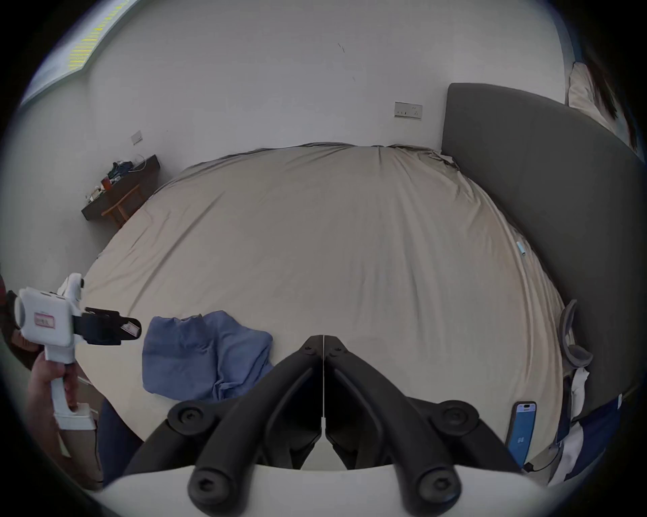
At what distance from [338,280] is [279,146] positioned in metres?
1.147

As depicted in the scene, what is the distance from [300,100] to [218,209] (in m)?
0.856

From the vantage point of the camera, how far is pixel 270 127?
103.5cm

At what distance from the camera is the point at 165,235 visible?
1.861 ft

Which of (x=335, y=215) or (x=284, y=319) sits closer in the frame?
(x=284, y=319)

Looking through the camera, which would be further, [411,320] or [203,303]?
[203,303]

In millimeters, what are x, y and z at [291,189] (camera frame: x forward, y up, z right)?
(678, 259, -116)

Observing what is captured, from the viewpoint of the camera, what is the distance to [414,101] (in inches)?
32.14

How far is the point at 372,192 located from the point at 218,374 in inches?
26.11

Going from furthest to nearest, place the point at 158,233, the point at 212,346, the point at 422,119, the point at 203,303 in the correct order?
1. the point at 422,119
2. the point at 158,233
3. the point at 203,303
4. the point at 212,346

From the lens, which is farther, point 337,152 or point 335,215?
point 337,152

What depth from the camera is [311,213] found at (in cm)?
55.8

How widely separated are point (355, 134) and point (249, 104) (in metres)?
0.720

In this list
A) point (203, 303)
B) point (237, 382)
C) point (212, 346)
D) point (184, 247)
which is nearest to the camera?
point (237, 382)

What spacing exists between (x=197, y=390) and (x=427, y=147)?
1551mm

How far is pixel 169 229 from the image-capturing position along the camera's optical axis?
1.932ft

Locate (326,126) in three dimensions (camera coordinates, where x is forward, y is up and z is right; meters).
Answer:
(1.022, 0.832, 0.017)

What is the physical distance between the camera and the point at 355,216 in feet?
1.756

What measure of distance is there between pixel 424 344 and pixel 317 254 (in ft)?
0.968

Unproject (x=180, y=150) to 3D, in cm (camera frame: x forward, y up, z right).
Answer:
(110.3, 88.0, -115.3)

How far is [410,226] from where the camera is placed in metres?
0.491

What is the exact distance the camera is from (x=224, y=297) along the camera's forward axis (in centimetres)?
37.8

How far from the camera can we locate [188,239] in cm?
53.3
